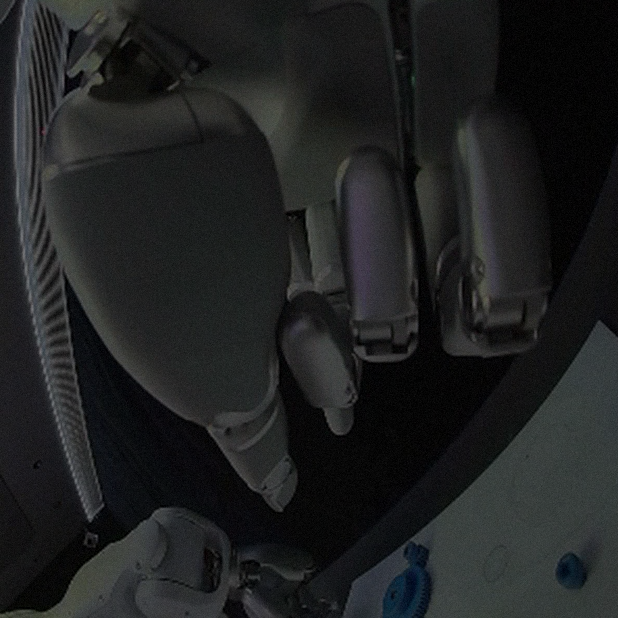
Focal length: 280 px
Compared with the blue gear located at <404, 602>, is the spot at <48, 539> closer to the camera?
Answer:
no
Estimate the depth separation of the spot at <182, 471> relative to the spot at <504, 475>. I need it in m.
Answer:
0.87
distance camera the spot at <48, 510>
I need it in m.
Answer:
1.35
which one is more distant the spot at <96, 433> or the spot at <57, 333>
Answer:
spot at <96, 433>
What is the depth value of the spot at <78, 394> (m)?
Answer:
1.45
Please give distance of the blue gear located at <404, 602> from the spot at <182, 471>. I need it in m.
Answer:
1.16
